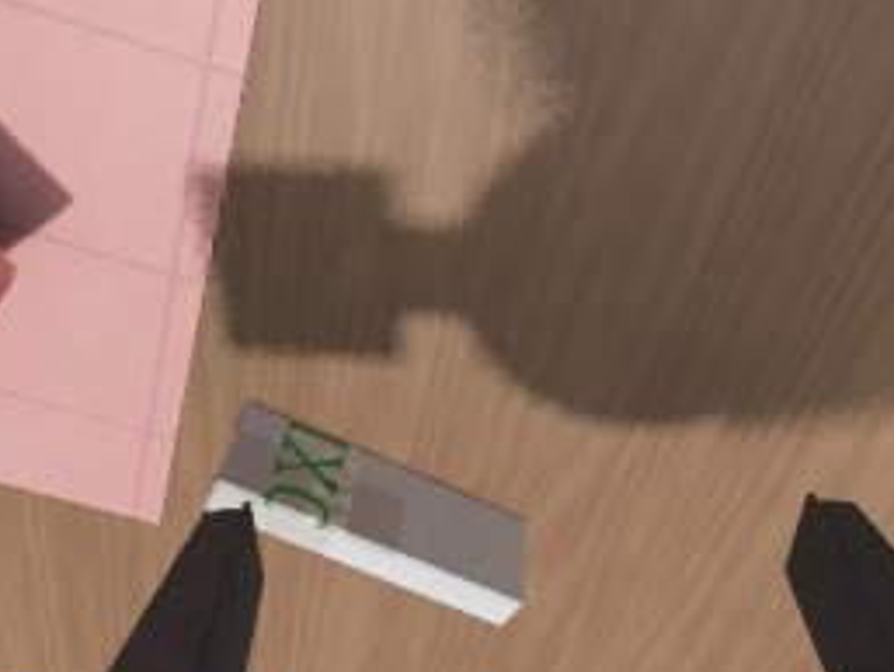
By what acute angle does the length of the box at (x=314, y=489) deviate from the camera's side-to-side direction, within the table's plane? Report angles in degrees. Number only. 28
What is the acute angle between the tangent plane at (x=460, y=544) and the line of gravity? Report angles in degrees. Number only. 0
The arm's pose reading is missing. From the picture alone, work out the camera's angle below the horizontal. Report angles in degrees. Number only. 51
